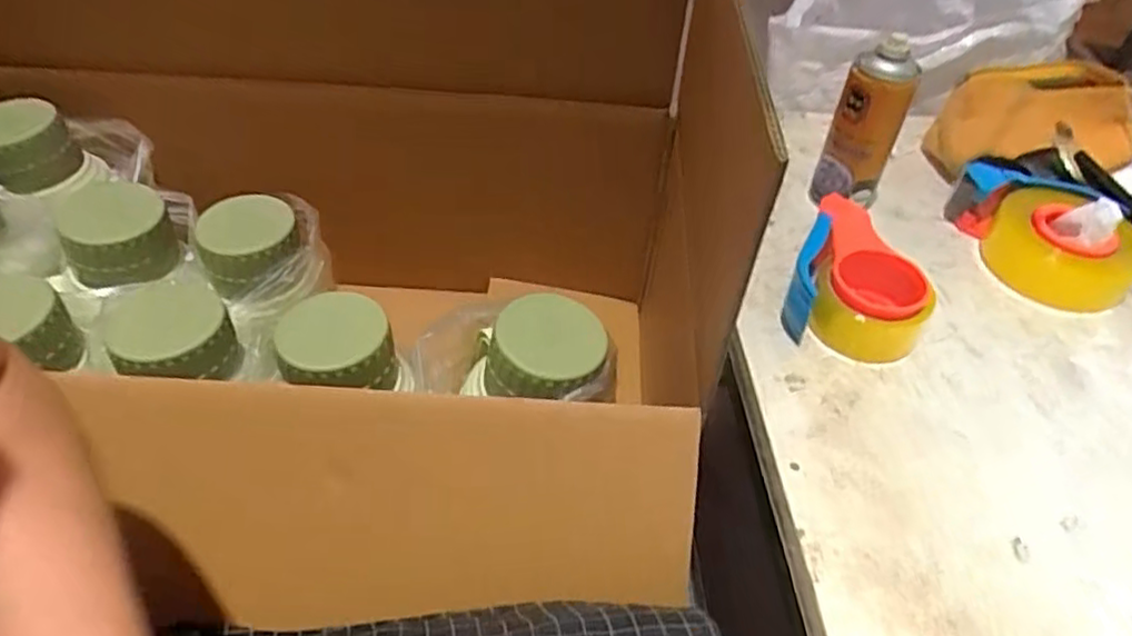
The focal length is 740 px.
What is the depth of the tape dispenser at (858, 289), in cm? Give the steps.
Endpoints: (854, 202), (796, 342)
True span ≈ 13.4 cm
Span in pixels = √((854 − 796)² + (342 − 202)²) = 152 px
Depth = focal length × true span ÷ span in pixels = 740 × 13.4 ÷ 152 = 65.2 cm
